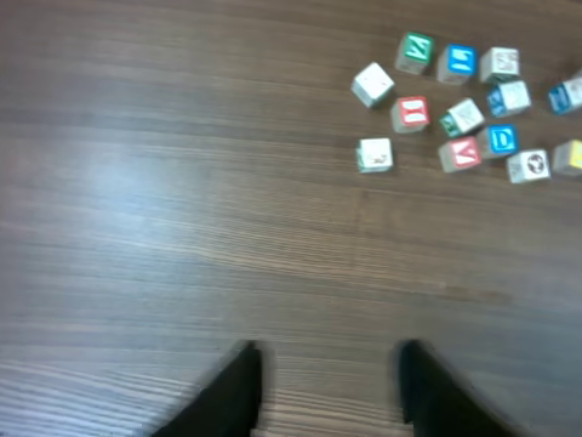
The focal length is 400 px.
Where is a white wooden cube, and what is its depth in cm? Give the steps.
Location: (372, 84)
Edge pixels: (358, 98), (385, 71)
Size in the image = √((385 - 358)² + (98 - 71)²) = 38 px
Actual size ≈ 3.9 cm
Distance = focal length × actual size / size in the image = 400 × 3.9 / 38 = 41.1 cm
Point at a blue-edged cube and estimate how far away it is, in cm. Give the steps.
Location: (455, 68)
Edge pixels: (456, 45), (456, 84)
Size in the image = 84 - 45 = 39 px
Actual size ≈ 4.1 cm
Distance = focal length × actual size / size in the image = 400 × 4.1 / 39 = 42.1 cm
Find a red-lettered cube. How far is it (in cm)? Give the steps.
Location: (410, 115)
Edge pixels: (391, 116), (427, 113)
Size in the image = √((427 - 391)² + (116 - 113)²) = 36 px
Actual size ≈ 3.9 cm
Distance = focal length × actual size / size in the image = 400 × 3.9 / 36 = 43.3 cm
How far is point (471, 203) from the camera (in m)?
0.450
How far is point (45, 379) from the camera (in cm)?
38.2
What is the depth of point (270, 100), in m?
0.437
